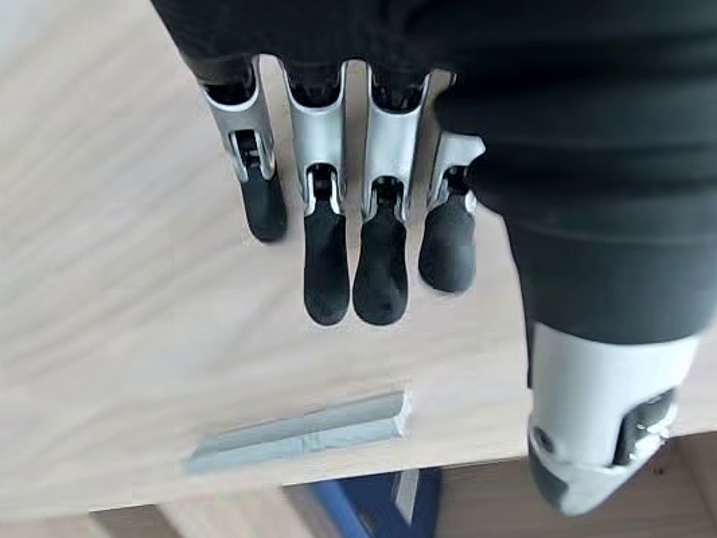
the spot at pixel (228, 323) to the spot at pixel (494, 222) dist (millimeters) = 123
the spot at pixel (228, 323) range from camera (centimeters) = 19.1
